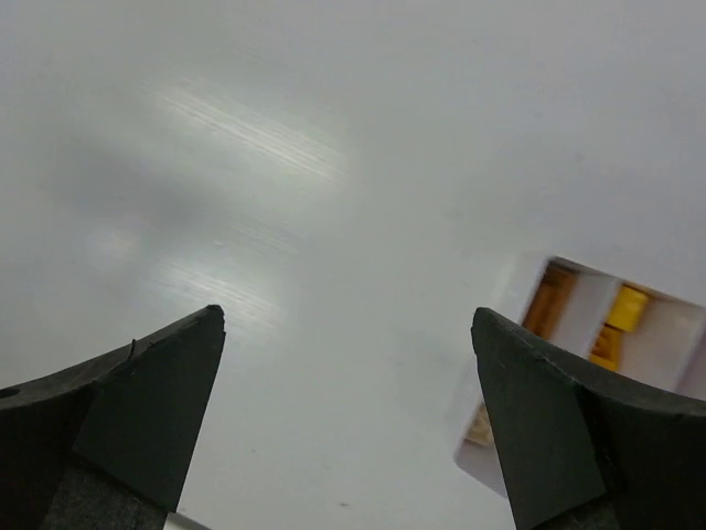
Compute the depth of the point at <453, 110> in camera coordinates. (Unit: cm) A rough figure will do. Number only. 40
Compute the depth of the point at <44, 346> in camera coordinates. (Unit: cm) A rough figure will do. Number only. 45
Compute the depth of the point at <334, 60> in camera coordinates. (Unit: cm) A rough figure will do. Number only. 41
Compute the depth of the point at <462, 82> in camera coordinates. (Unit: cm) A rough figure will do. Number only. 40
